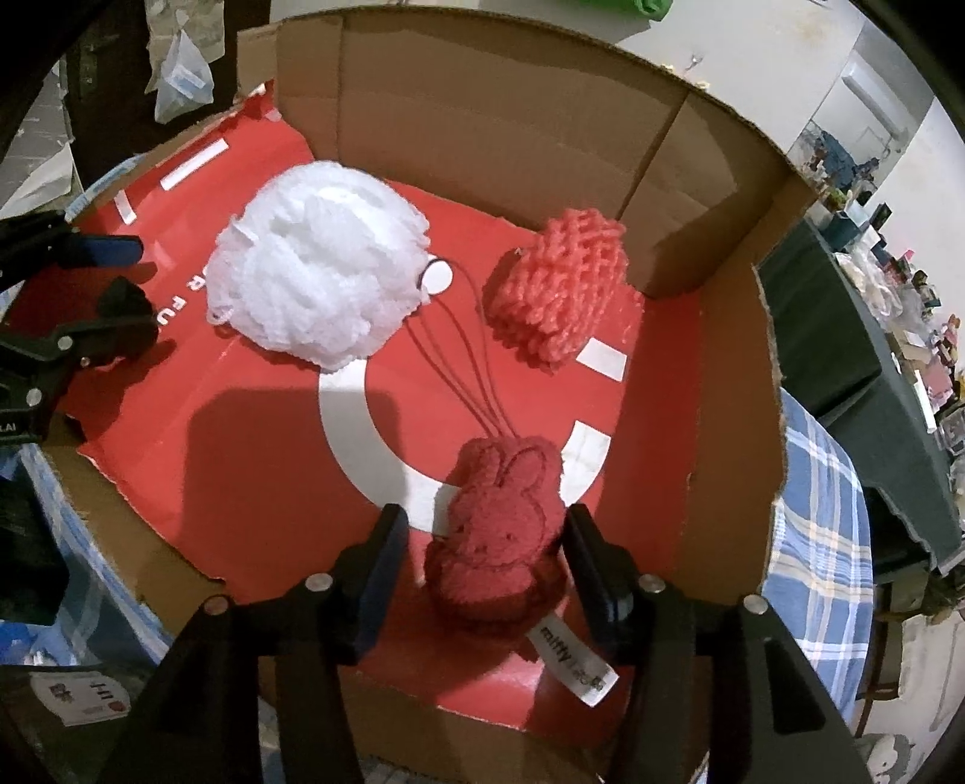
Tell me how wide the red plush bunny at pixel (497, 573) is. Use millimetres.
About 36 mm across.
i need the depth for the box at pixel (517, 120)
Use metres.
It's roughly 0.160 m from the lens.
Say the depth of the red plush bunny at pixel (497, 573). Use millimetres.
I'd estimate 105 mm.
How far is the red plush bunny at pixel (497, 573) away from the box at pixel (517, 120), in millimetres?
Estimated: 225 mm.
